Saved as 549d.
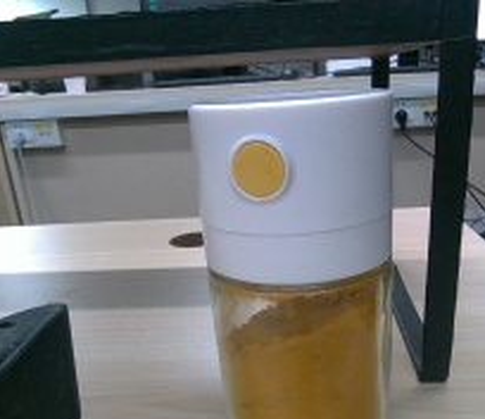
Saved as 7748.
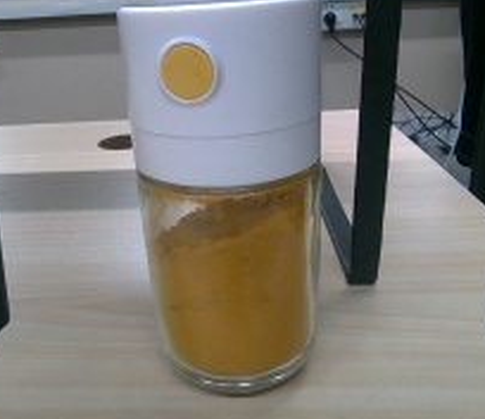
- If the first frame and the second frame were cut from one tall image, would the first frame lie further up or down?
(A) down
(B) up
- B
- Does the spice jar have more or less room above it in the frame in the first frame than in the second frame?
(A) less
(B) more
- B
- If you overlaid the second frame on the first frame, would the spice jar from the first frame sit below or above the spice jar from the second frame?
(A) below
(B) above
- A
